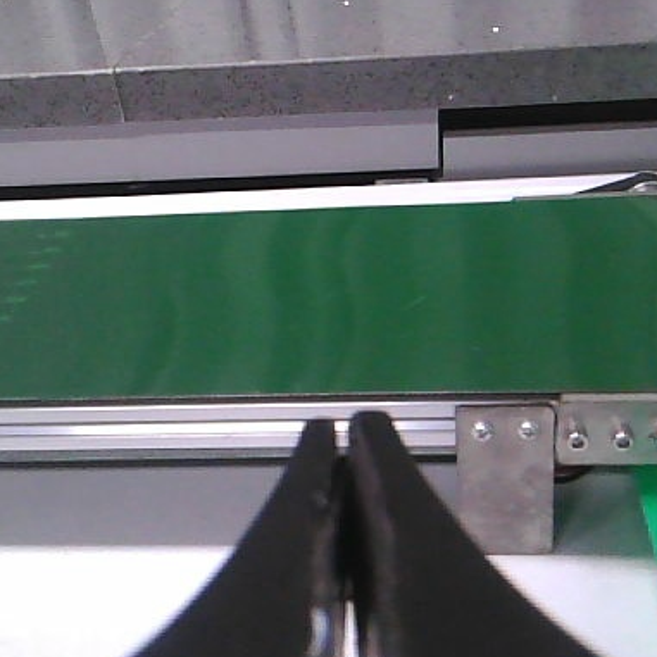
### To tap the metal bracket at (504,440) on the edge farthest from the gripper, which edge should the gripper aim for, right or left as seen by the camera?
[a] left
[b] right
[b]

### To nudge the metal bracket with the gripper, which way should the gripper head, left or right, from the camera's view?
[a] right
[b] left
[a]

